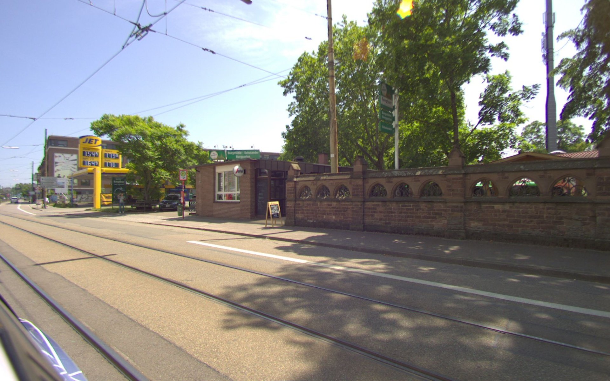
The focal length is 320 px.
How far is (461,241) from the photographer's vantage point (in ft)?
31.7

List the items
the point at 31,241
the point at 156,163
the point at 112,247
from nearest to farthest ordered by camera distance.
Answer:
the point at 112,247, the point at 31,241, the point at 156,163

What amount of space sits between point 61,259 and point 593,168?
13674 mm

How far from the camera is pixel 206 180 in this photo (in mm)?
20967

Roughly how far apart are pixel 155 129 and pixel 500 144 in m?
28.9

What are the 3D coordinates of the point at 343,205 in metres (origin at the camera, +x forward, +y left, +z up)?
(12.61, -1.72, -0.63)

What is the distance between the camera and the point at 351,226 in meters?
12.4

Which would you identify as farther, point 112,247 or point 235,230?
point 235,230

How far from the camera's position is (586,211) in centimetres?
794

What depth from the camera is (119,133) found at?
2822 centimetres

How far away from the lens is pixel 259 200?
712 inches

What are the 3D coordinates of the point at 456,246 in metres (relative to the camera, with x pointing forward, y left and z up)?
(9.37, -4.62, -1.65)

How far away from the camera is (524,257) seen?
777 cm

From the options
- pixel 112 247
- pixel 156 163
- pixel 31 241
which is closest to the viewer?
pixel 112 247

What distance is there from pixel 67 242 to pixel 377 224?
1135 cm

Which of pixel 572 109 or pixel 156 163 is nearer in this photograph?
pixel 572 109

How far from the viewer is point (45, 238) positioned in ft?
42.3

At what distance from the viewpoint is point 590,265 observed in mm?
6859

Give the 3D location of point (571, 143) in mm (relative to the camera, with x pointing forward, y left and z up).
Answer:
(67585, -57857, 9476)

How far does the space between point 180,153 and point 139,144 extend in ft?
12.3

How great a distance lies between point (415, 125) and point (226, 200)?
12181 millimetres

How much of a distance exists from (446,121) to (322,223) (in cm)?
707

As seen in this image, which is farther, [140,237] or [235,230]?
[235,230]
